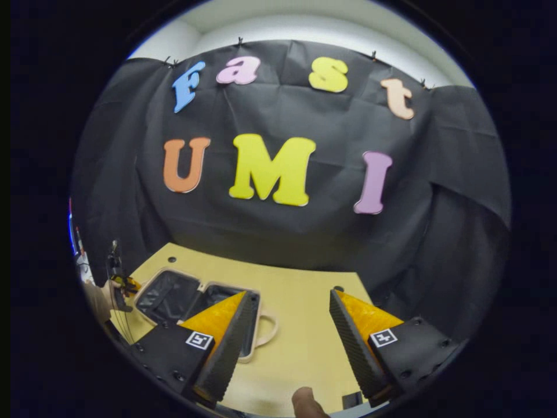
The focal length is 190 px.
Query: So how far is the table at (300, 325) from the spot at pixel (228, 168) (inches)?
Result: Around 30.8 inches, point to point.
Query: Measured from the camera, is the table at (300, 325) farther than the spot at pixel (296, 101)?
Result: no
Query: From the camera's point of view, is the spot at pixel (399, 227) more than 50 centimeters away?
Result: yes
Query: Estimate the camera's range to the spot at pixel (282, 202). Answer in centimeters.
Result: It's 79.9 centimeters away.
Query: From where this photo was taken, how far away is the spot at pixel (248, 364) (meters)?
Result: Maybe 0.358 meters.
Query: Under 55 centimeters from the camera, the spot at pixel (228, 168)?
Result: no
